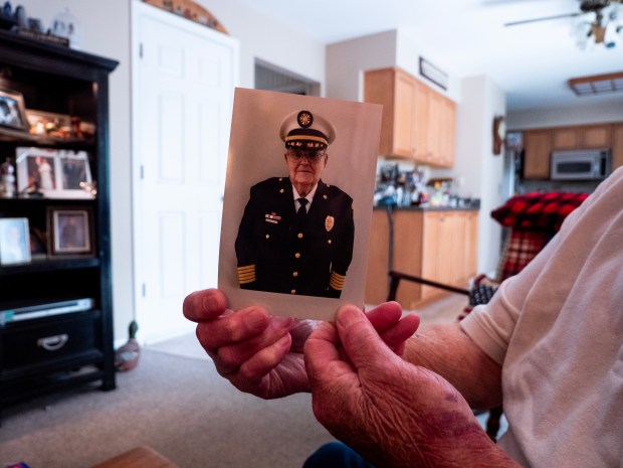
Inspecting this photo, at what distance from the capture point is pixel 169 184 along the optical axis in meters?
3.07

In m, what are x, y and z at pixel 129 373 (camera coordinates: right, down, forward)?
(-1.05, 0.80, 2.39)

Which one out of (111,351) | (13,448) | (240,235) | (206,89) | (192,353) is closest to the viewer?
(240,235)

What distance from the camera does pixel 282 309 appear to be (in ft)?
1.86

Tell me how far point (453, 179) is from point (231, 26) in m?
3.71

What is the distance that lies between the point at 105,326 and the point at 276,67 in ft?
9.52

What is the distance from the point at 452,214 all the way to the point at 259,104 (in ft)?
14.8

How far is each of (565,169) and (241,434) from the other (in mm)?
7010

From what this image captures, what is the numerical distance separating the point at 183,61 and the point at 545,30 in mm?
3509

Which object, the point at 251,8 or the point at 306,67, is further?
the point at 306,67

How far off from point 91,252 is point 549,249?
207cm

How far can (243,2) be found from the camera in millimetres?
3551

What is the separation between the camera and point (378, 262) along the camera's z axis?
424 cm

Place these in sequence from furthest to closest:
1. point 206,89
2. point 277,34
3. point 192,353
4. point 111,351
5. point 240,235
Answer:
point 277,34
point 206,89
point 192,353
point 111,351
point 240,235

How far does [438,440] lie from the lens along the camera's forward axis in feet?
1.46

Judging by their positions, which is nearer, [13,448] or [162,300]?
[13,448]

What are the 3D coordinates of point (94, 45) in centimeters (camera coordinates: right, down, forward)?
(-134, -116, 258)

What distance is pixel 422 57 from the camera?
4734mm

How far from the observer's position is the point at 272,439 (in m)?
1.72

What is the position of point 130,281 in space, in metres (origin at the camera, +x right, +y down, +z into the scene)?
(-1.25, 0.32, 2.85)

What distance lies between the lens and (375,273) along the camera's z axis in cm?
424

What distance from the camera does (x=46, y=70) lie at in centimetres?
189
